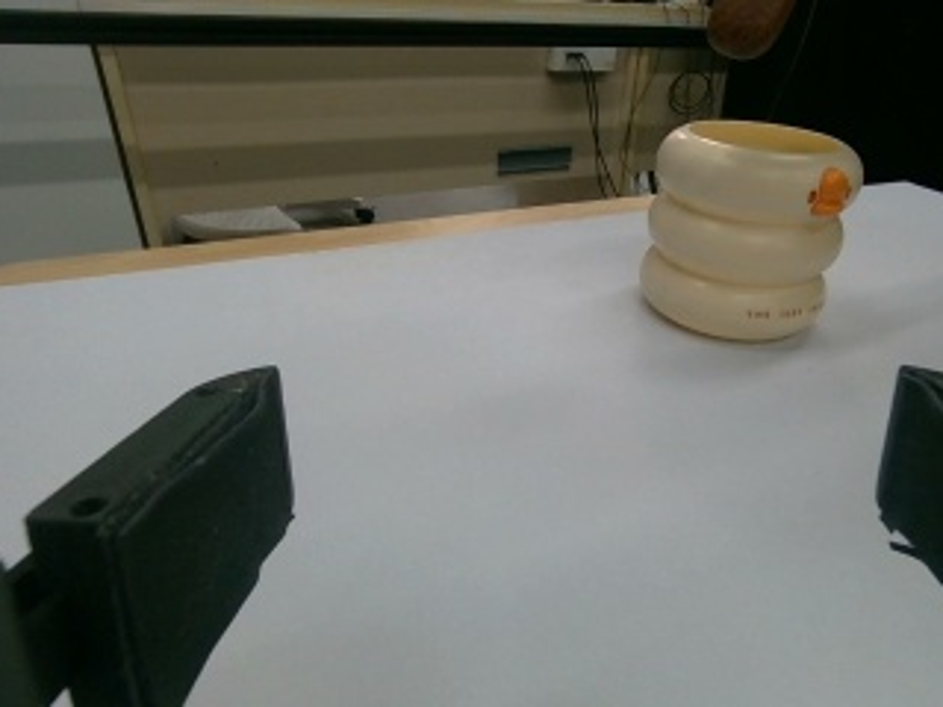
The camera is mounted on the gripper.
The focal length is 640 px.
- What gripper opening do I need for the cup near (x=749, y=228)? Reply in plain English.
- Best guess: 10 centimetres.
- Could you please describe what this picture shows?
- A cream-coloured, ring-shaped container with a small orange decoration stands on a white tabletop, with two dark gripper fingers in the foreground and a beige wall with cables behind.
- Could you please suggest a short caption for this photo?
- Gripper facing a ringed container
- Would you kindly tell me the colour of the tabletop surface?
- The tabletop surface is white.
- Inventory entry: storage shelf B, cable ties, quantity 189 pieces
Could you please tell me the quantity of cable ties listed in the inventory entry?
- The entry lists 189 pieces of cable ties.
